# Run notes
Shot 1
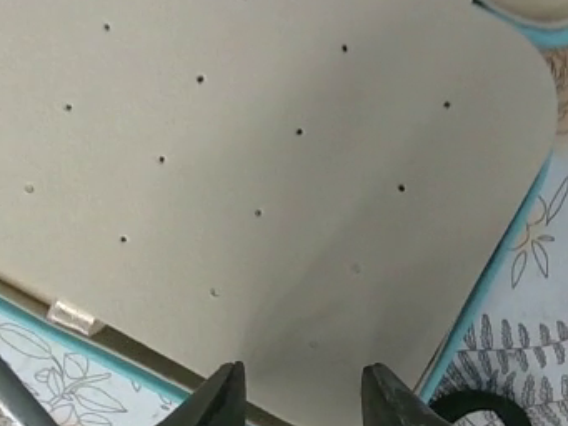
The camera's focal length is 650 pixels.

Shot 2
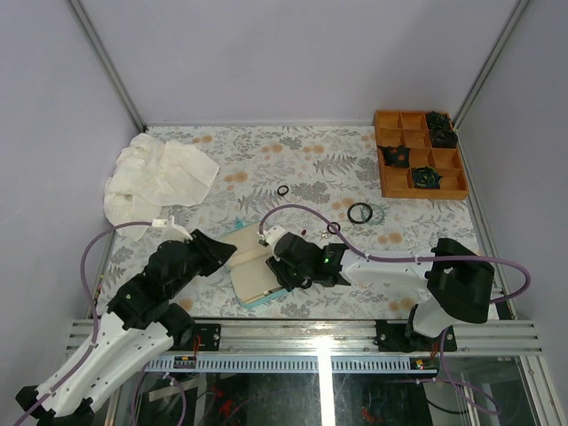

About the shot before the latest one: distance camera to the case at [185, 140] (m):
0.154
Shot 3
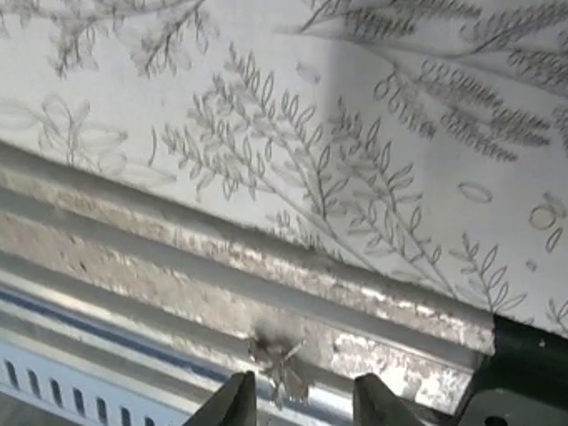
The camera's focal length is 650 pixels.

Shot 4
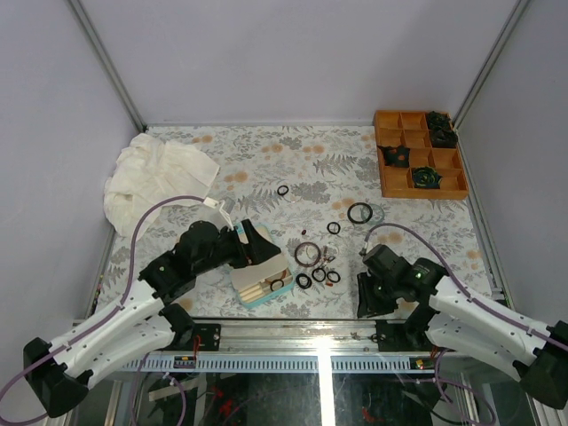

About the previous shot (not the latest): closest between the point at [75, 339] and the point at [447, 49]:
point at [447, 49]
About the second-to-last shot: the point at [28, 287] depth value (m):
0.238
